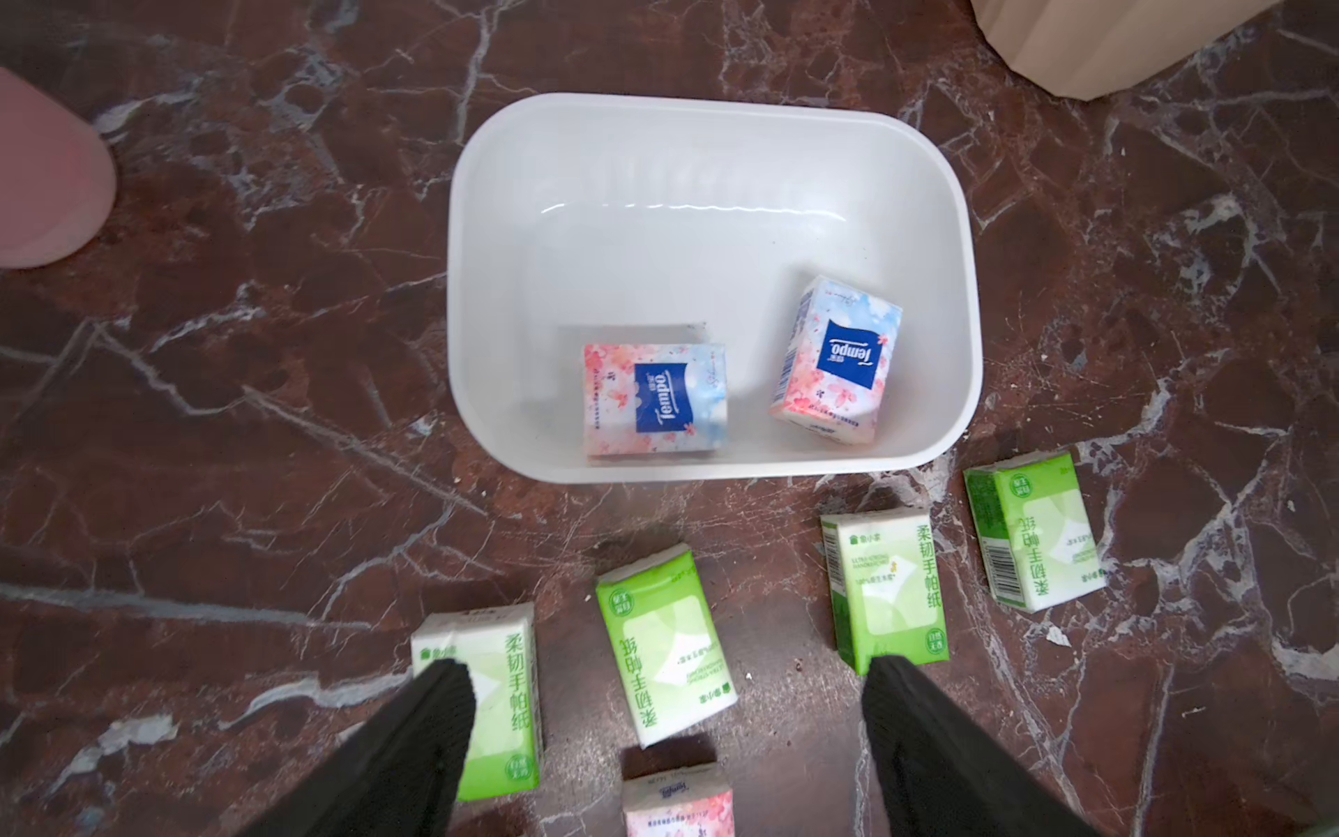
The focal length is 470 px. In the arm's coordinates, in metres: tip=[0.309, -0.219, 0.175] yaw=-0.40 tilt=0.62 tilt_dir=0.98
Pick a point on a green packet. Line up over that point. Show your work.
Green packet: pixel (653, 600)
Where the gripper would land: (627, 562)
Offset right in the image ≈ 0.012 m
Offset up in the image ≈ -0.015 m
Image right, in the arm's axes = (cos(yaw), sin(yaw)) = (cos(-0.40), sin(-0.40)) = (0.921, -0.389)
Image up, in the arm's axes = (-sin(yaw), cos(yaw)) = (0.389, 0.921)
Move = offset right × image right + offset up × image up = 0.012 × (0.921, -0.389) + (-0.015) × (0.389, 0.921) = (0.005, -0.018) m
New position = tip + move = (0.309, -0.219) + (0.005, -0.018) = (0.314, -0.237) m
Distance to move = √(0.005² + (-0.018)²) = 0.019 m
Lined up before moving (within 0.02 m)? 0.019 < 0.02, so yes
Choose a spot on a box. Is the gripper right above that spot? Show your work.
Box: pixel (881, 545)
Where the gripper would land: (627, 562)
Offset right in the image ≈ 0.132 m
Offset up in the image ≈ 0.009 m
Image right, in the arm's axes = (cos(yaw), sin(yaw)) = (cos(-0.40), sin(-0.40)) = (0.921, -0.389)
Image up, in the arm's axes = (-sin(yaw), cos(yaw)) = (0.389, 0.921)
Move = offset right × image right + offset up × image up = 0.132 × (0.921, -0.389) + 0.009 × (0.389, 0.921) = (0.125, -0.043) m
New position = tip + move = (0.309, -0.219) + (0.125, -0.043) = (0.434, -0.262) m
Distance to move = √(0.125² + (-0.043)²) = 0.132 m
Lined up (within 0.02 m)? 0.132 ≥ 0.02, so no
